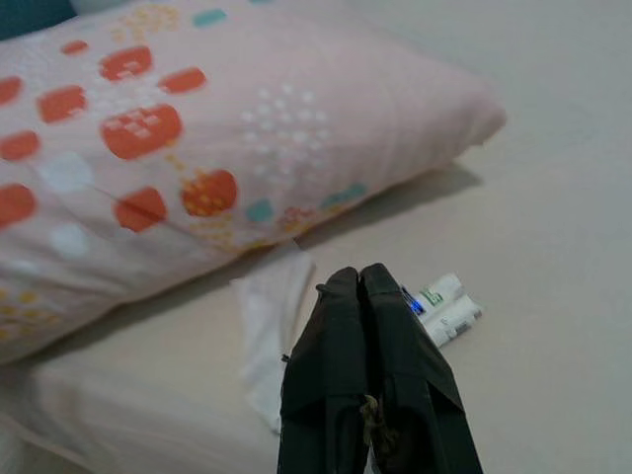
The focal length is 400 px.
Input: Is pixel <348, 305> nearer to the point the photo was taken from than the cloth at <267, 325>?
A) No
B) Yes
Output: B
